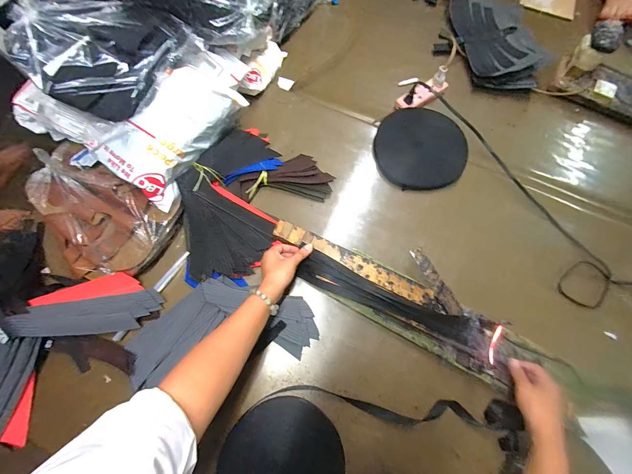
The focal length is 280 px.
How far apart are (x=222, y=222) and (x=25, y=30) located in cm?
44.0

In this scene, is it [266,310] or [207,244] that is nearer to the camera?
[266,310]

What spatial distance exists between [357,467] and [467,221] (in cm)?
50.0

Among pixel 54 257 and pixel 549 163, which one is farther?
pixel 549 163

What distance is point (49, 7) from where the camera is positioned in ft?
1.578

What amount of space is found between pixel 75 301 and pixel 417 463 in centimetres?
64.8

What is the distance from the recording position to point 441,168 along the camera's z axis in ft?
2.050

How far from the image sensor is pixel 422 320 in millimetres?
505

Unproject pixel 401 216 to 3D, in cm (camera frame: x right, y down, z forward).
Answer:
(19.0, -4.6, 62.2)

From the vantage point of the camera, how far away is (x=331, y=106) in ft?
2.355

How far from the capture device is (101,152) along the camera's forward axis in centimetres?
49.5

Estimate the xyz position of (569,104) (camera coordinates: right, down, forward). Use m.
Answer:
(0.657, -0.345, 0.727)

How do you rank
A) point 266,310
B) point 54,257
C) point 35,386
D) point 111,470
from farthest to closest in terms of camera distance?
point 54,257, point 35,386, point 266,310, point 111,470

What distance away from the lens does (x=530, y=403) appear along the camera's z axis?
1.380ft

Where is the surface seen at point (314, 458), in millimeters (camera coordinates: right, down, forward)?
(-3, 370, 469)

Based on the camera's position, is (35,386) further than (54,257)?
No

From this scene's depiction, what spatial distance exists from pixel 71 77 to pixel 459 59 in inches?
33.92

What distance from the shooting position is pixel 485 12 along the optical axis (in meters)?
0.803

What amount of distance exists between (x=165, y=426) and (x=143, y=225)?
1.229 ft

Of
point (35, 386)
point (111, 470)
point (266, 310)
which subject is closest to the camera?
point (111, 470)

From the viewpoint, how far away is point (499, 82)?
28.84 inches

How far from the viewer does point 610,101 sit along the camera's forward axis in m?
0.693

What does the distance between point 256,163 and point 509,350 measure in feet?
2.028
